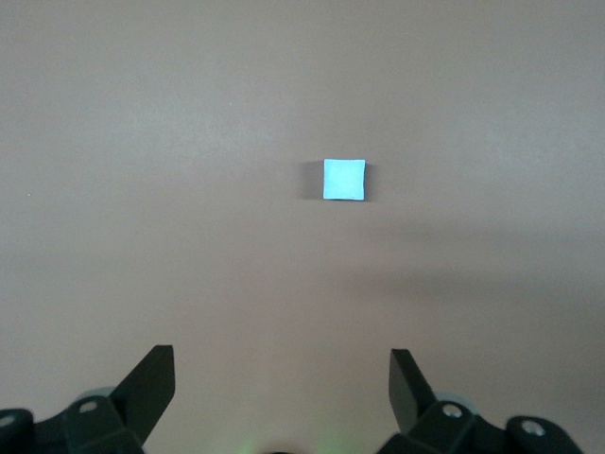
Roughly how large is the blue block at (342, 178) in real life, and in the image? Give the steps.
Actual span ≈ 5.9 cm
Edge pixels: (324, 178), (363, 180)
Apparent span = √((363 − 324)² + (180 − 178)²) = 39 px
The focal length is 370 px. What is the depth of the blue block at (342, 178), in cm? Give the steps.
Distance from the camera = focal length × actual span / apparent span = 370 × 5.9 / 39 = 56.0 cm
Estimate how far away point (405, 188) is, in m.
0.611
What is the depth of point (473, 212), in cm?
61.3
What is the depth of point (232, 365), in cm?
66.5
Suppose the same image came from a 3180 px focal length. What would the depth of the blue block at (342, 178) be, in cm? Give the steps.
Distance from the camera = focal length × actual span / apparent span = 3180 × 5.9 / 39 = 481.1 cm
